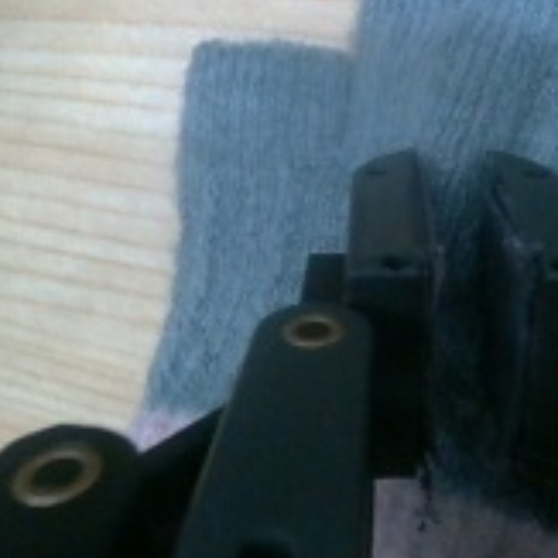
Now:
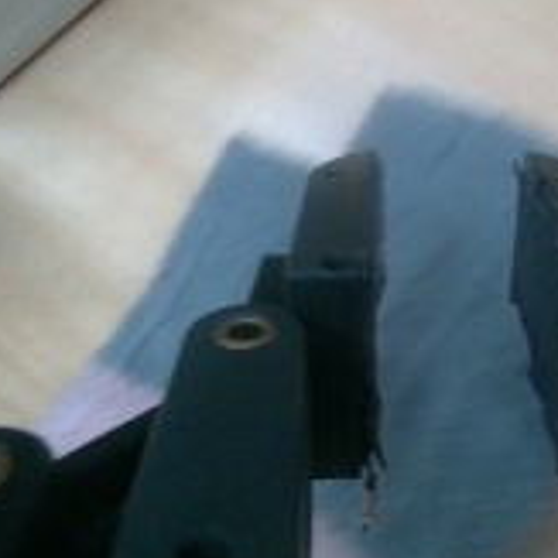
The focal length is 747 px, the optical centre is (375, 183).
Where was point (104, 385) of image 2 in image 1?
hidden
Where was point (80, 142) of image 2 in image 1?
out of view
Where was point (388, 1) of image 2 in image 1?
out of view
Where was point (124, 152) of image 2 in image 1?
out of view
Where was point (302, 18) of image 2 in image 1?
out of view
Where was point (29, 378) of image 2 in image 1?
out of view
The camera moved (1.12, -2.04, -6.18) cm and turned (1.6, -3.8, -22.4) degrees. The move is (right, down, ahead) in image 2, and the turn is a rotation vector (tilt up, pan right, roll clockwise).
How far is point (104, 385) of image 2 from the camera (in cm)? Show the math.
Match in image 1: hidden, so can't triangulate
Depth by eye ~ 18.1 cm
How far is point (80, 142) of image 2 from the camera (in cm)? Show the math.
Match in image 1: out of view, so can't triangulate
Depth by eye ~ 22.1 cm
